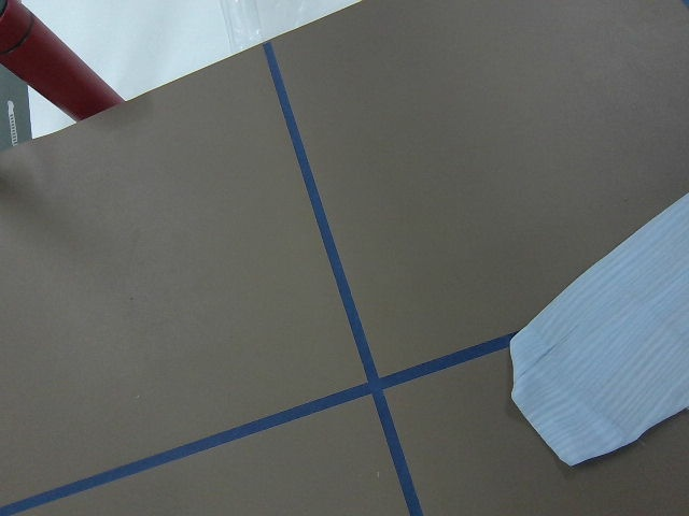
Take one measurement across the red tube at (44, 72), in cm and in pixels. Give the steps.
Real size ≈ 6.1 cm
Endpoints: (31, 86), (68, 47)
Size in the image = √((68 - 31)² + (86 - 47)²) = 54 px
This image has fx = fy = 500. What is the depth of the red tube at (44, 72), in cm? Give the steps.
Distance from the camera = focal length × real size / size in the image = 500 × 6.1 / 54 = 56.5 cm
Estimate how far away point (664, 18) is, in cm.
47.2
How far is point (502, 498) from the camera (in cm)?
38.6
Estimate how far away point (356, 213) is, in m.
0.482
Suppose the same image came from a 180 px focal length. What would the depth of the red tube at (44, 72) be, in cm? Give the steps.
Distance from the camera = focal length × real size / size in the image = 180 × 6.1 / 54 = 20.3 cm
